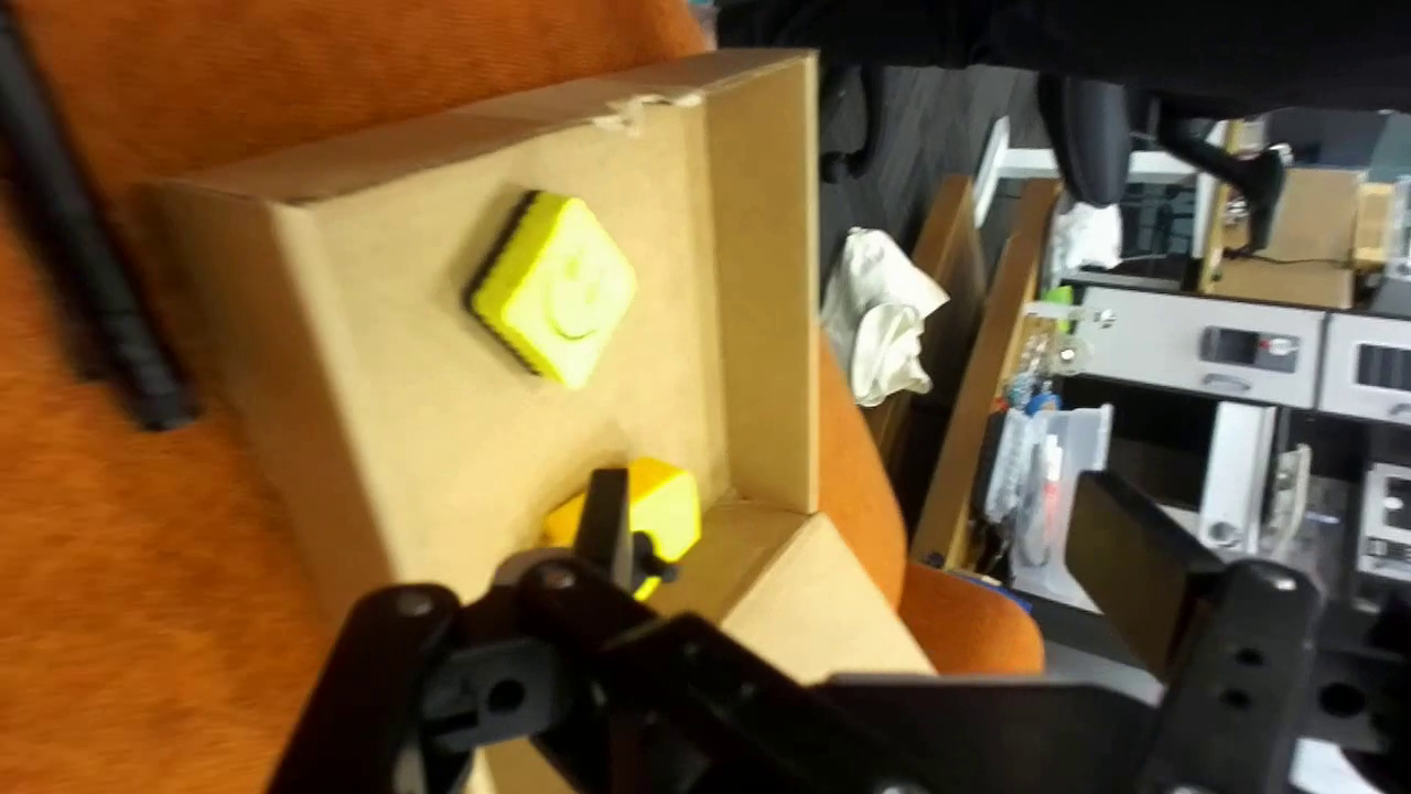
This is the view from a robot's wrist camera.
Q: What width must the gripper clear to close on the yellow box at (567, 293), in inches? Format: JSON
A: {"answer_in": 2.1}
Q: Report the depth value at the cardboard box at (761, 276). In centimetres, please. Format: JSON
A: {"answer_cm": 38.6}
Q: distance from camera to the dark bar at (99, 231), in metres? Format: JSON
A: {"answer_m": 0.165}
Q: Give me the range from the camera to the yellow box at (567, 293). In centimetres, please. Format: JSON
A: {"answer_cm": 28.2}
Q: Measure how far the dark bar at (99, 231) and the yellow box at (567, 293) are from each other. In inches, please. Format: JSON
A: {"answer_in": 5.5}
